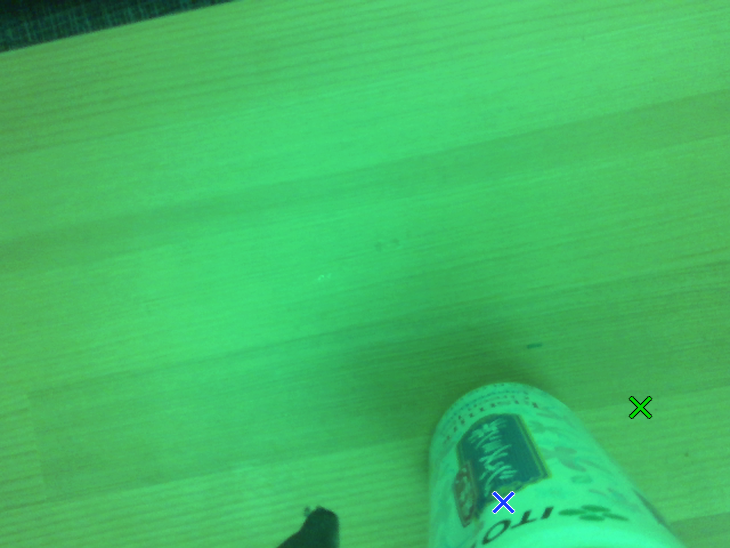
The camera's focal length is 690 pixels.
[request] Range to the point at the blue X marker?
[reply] 15 centimetres
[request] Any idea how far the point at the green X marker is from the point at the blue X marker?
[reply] 11 centimetres
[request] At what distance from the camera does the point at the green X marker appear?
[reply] 24 centimetres
